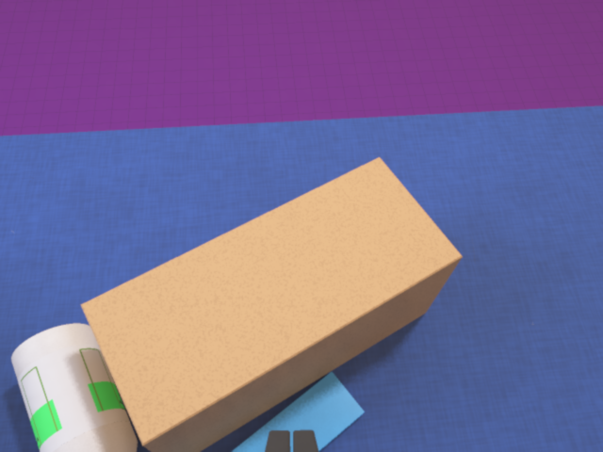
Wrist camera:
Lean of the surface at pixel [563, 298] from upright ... 90°
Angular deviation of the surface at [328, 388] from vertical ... 90°
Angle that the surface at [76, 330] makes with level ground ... 49°
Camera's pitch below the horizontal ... 60°
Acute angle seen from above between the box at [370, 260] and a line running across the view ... 31°
